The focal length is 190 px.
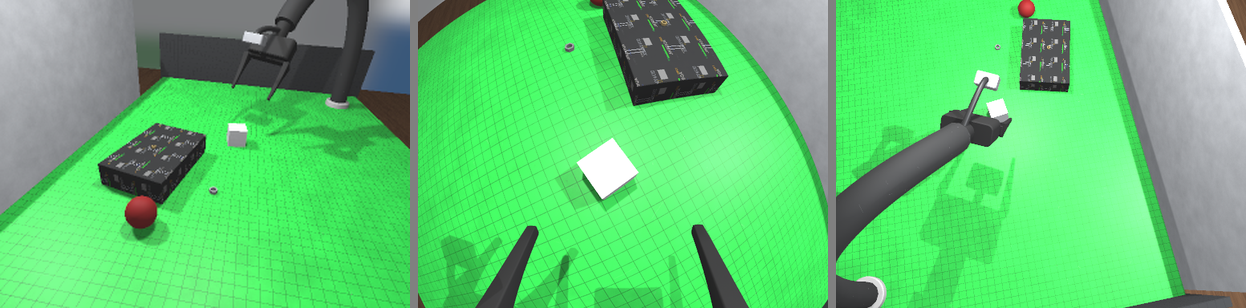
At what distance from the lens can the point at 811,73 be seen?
0.29 metres

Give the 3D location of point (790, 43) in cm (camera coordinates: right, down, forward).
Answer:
(43.2, -28.6, 31.2)

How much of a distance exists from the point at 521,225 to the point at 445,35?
0.62m

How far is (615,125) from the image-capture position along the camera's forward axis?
0.28 metres

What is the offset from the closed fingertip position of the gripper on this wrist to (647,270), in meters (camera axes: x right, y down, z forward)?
(0.039, 0.107, 0.111)

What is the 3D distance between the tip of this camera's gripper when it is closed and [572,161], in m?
0.16

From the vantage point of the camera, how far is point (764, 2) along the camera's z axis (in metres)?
0.30

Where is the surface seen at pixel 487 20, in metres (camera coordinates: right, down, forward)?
(-0.363, -0.358, 0.343)

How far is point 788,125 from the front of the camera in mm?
302

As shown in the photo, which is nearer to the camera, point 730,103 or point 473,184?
point 473,184

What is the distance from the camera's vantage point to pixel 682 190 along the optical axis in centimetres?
26.1

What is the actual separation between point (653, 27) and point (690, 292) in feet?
1.36

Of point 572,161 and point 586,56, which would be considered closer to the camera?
point 572,161

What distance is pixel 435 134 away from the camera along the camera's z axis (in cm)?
26.2

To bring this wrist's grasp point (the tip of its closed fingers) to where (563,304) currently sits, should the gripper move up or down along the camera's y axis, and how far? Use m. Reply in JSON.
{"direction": "down", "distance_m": 0.164}

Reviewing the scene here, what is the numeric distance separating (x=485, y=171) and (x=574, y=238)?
0.17 metres

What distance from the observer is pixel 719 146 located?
0.28 meters

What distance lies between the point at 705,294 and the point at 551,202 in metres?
0.27

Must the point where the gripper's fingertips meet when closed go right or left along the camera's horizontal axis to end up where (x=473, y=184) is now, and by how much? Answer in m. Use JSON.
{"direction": "left", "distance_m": 0.232}

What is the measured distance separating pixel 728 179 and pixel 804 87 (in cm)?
39.2

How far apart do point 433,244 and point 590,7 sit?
1.945 ft

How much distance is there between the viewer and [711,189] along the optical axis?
0.862ft

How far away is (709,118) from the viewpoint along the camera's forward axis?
291 millimetres

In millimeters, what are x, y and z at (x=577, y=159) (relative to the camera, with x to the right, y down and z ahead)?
(-63, 7, 265)
